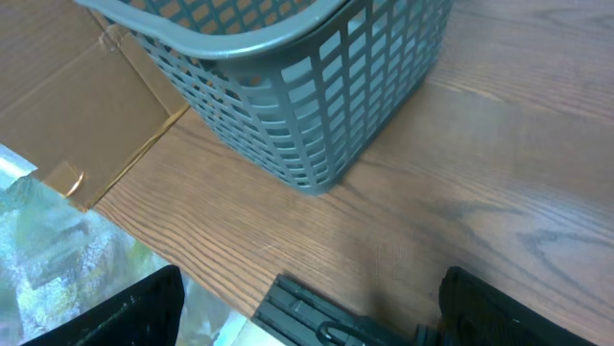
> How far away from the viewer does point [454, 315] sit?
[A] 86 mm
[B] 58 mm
[A]
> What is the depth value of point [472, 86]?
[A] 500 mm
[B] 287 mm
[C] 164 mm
[A]
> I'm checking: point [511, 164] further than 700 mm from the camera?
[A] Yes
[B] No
[B]
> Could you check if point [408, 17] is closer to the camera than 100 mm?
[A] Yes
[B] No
[B]
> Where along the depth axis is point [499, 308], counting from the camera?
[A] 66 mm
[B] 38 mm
[A]
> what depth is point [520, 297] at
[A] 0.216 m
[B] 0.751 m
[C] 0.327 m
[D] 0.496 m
[C]
